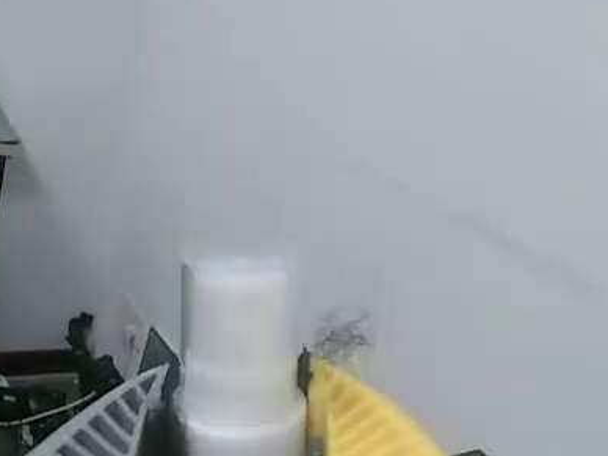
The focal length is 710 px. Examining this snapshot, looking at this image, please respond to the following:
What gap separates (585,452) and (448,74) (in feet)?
1.368

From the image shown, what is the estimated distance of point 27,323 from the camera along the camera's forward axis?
1.889 m

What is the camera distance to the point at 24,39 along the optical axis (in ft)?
6.145

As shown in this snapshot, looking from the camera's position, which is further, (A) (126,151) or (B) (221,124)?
(A) (126,151)

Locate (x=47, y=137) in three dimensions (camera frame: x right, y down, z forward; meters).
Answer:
(-0.643, -0.228, 1.771)

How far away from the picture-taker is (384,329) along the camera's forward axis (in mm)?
897

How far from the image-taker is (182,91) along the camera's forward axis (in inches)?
52.12

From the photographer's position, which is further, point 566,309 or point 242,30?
point 242,30

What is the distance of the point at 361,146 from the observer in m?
0.931

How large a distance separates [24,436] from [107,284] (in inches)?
16.43

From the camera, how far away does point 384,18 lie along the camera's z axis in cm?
90.1

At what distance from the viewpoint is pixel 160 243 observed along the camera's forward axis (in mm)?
1392

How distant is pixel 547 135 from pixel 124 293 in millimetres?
1037

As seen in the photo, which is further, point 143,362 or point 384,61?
point 143,362

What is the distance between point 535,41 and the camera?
2.377ft

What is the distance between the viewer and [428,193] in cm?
83.8

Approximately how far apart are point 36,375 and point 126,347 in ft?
1.333

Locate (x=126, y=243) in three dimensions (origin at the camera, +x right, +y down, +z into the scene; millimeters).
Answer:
(-380, 33, 1504)

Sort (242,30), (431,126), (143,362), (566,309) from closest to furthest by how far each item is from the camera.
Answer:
(566,309), (431,126), (242,30), (143,362)

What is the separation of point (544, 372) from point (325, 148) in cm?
42.6

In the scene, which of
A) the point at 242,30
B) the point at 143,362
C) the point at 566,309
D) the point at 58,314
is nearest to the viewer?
the point at 566,309

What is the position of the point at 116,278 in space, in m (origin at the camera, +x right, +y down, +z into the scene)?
(-0.410, 0.110, 1.542)

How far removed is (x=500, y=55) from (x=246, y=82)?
49.5 centimetres
